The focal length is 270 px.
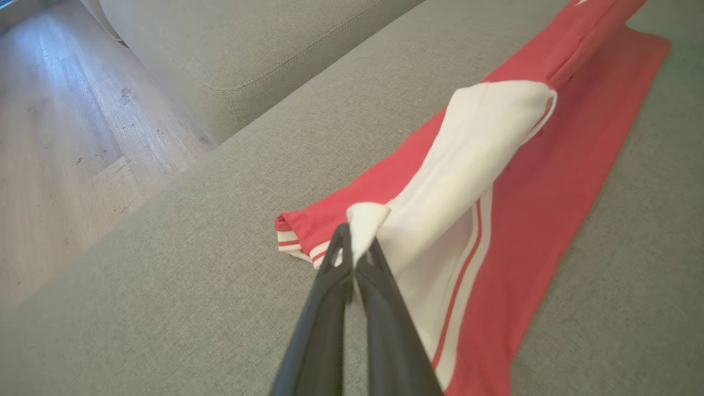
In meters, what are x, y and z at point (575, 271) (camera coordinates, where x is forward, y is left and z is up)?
(0.180, -0.153, -0.042)

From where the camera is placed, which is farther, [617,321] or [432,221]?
[617,321]

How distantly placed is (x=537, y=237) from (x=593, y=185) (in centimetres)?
7.0

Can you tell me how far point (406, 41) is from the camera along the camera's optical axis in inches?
13.58

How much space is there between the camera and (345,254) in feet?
0.282

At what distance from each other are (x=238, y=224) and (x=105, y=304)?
5.40 inches

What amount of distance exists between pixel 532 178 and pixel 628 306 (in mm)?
105

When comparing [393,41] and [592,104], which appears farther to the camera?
[393,41]

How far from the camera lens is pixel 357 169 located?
24.3 centimetres

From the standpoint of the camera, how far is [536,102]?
0.403ft

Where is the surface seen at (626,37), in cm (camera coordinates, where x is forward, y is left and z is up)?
(26.4, -28.9, 18.2)

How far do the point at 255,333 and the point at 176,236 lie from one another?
5.05 inches

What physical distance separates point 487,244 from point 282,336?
0.154 metres

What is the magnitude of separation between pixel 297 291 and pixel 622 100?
329 millimetres

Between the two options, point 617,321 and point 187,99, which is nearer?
point 617,321

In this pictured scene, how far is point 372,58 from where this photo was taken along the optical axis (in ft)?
1.122

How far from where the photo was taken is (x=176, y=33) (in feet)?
1.679

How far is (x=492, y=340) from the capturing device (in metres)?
0.158

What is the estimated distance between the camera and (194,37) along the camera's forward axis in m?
0.483

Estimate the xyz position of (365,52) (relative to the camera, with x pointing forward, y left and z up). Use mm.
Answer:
(358, -18, 212)

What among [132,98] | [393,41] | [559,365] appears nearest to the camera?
[559,365]

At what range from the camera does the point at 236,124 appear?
17.86 inches

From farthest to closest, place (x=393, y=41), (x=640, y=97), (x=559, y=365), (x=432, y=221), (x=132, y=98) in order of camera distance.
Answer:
1. (x=132, y=98)
2. (x=393, y=41)
3. (x=640, y=97)
4. (x=559, y=365)
5. (x=432, y=221)
